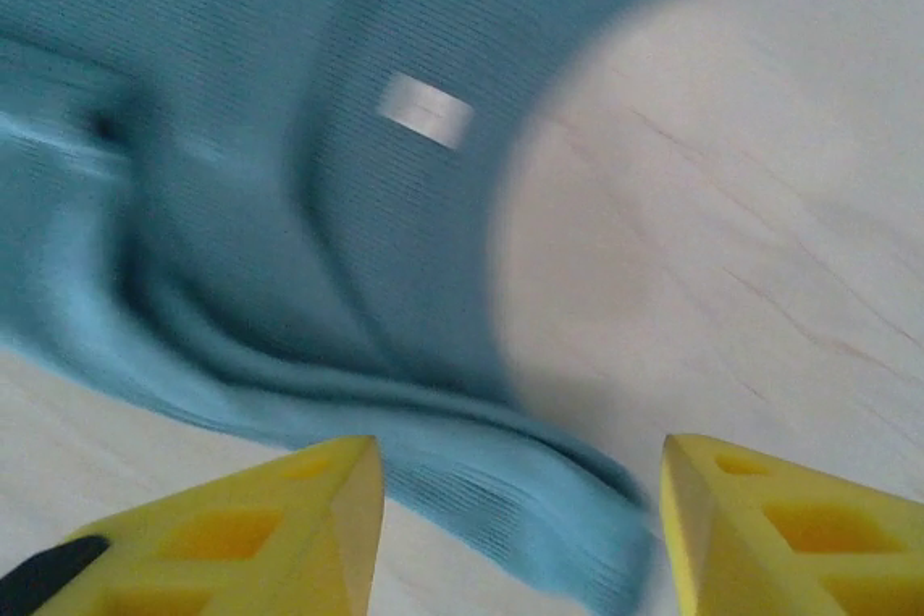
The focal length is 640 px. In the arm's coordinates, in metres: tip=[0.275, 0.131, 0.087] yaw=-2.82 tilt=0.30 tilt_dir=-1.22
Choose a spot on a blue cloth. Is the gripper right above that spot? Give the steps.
Blue cloth: at (238, 253)
Where the gripper would land: (520, 316)
Gap right in the picture ≈ -0.075 m
Gap up in the picture ≈ 0.018 m
Picture right, in the arm's axes = (cos(yaw), sin(yaw)) = (cos(-2.82), sin(-2.82)) = (-0.949, -0.316)
Picture up, in the arm's axes = (-sin(yaw), cos(yaw)) = (0.316, -0.949)
Move = gap right * picture right + gap up * picture up = -0.075 * (-0.949, -0.316) + 0.018 * (0.316, -0.949) = (0.077, 0.007) m
Goal = tip + move = (0.275, 0.131) + (0.077, 0.007) = (0.352, 0.138) m
Distance to move = sqrt(0.077^2 + 0.007^2) = 0.077 m
Lined up (within 0.02 m)? 0.077 >= 0.02, so no
